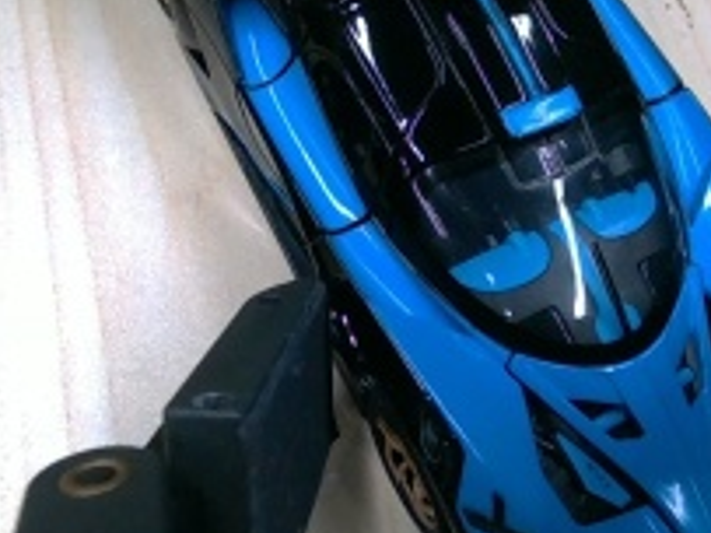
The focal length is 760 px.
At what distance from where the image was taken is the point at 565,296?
3.39 inches

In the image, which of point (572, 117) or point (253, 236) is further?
point (253, 236)

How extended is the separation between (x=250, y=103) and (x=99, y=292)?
0.04 m

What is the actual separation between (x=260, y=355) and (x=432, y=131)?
0.04 m

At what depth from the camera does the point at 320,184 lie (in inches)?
3.77

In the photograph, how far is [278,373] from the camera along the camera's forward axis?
7.1 centimetres

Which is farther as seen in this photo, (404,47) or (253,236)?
(253,236)

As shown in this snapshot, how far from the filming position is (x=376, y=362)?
0.287ft

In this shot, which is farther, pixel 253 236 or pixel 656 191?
pixel 253 236

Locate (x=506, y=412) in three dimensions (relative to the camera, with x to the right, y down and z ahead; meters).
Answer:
(0.017, 0.016, 0.082)

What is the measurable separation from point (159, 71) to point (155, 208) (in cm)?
2.6

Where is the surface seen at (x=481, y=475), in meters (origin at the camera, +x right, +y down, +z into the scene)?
(0.014, 0.023, 0.082)

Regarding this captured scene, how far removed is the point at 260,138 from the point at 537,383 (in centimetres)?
5.0

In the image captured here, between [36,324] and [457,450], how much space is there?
0.07 metres

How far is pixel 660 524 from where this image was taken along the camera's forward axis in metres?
0.09

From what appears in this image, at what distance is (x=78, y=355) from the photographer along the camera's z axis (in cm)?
11.4

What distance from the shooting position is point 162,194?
125 millimetres

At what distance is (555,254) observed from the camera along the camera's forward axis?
0.09m

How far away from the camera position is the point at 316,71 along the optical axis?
0.10 metres

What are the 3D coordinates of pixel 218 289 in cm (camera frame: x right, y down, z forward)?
(-2.0, 0.4, 12.0)

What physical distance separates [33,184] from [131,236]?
17 mm
